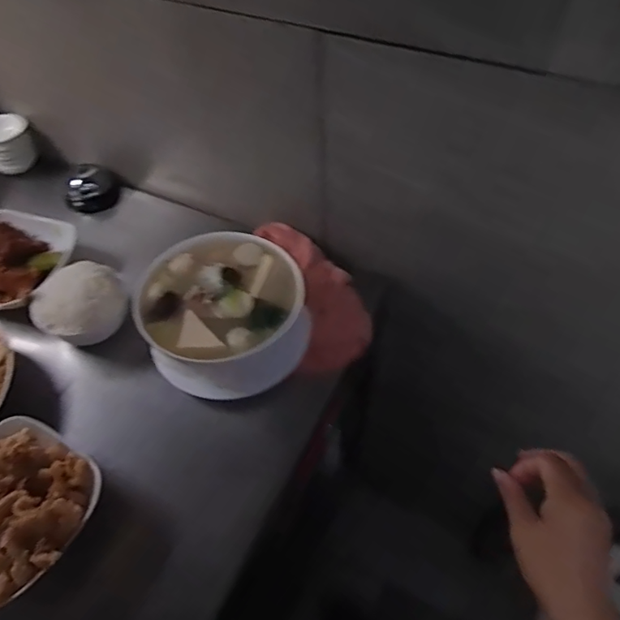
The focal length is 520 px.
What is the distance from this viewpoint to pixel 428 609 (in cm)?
124.9

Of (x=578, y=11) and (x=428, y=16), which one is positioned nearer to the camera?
(x=578, y=11)

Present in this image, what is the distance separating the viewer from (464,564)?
1.255m

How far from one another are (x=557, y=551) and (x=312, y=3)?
1.659 ft

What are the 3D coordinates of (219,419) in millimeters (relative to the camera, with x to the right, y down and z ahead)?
(-103, 125, 588)

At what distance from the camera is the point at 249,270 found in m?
0.613

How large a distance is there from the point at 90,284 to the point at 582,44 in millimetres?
545

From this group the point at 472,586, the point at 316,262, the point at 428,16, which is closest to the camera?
the point at 428,16

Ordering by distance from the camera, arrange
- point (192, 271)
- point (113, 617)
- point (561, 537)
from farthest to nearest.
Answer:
1. point (192, 271)
2. point (113, 617)
3. point (561, 537)

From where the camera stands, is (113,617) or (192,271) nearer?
(113,617)

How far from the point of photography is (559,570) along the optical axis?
366 millimetres

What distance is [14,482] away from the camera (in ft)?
1.675

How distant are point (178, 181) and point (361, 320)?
1.434 feet

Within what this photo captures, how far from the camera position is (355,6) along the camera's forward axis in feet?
1.487

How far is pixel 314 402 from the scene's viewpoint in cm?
60.4

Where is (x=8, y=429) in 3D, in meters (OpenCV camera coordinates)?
(-0.315, 0.125, 0.542)

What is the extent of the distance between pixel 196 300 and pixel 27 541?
28.0 cm

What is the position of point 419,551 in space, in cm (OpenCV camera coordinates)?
(27.0, 59.6, 128.0)

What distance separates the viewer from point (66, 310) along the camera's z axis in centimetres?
61.9

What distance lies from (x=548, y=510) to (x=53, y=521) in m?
0.421

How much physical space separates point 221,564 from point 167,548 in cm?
6.6

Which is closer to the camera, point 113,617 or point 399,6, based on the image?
point 399,6

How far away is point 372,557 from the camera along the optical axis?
129.3 cm
